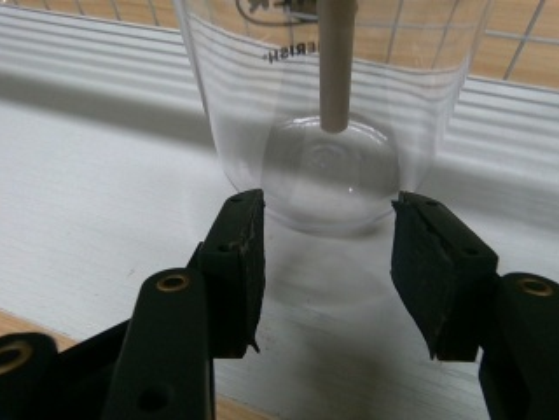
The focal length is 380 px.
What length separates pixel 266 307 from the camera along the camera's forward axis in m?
0.11

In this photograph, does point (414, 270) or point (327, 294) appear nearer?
point (414, 270)

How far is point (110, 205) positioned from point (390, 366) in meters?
0.11

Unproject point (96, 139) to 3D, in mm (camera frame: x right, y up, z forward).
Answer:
(-76, 29, 161)

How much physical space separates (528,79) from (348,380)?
17.7cm

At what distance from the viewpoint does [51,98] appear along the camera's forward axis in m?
0.18

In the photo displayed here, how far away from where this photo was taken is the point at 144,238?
13.2 centimetres

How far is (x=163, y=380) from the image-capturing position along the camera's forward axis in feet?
0.16

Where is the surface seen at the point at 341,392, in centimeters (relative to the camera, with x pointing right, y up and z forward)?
(1.6, -4.8, 9.8)

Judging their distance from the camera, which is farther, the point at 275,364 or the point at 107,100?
the point at 107,100

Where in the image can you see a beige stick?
(334,60)

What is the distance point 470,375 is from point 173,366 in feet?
0.27

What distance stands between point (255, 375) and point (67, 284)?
68mm

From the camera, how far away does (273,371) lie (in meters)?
0.10

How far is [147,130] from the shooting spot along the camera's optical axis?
0.529 ft

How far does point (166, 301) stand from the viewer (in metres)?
0.06

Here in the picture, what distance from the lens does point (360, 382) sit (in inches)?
3.90

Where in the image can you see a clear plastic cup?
(325,112)

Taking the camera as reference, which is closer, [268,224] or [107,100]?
[268,224]
